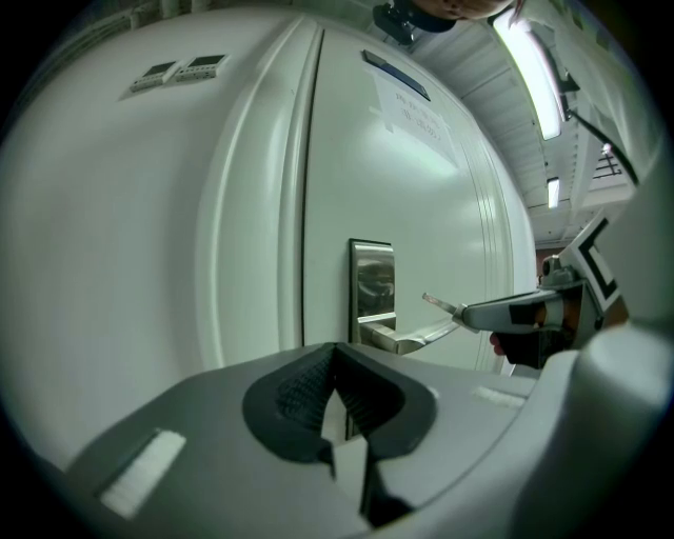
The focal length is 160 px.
What's the distance to the lever handle at (405,337) from the camera position in cm? Roughly is fine.
16

distance from camera to the spot at pixel (228,220) in cm? Roughly is fine.
13

Looking at this photo, what's the depth of the spot at pixel (209,162) in cm? Roughly is fine.
12

What's the z-distance of the spot at pixel (439,151) from the camera in cm? Roughly is fine.
32

Between the spot at pixel (228,220) and the lever handle at (405,337), what's the distance in cm? Roughly is fine.
22

Estimate the depth separation of the spot at pixel (481,244) relative to the spot at pixel (249,252). Use cm. Roughly is fine.
25

Quick one: depth of the spot at pixel (226,279) in cm? Roughly is fine.
13

